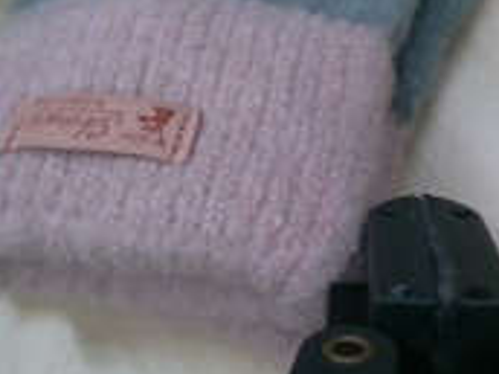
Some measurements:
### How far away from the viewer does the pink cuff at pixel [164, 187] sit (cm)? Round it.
12 centimeters

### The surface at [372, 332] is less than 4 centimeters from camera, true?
Nope

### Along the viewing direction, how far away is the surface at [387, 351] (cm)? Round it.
7 centimeters

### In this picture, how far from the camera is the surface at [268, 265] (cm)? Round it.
10 centimeters

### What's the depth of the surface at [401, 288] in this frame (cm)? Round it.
7 centimeters

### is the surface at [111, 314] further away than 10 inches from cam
Nope

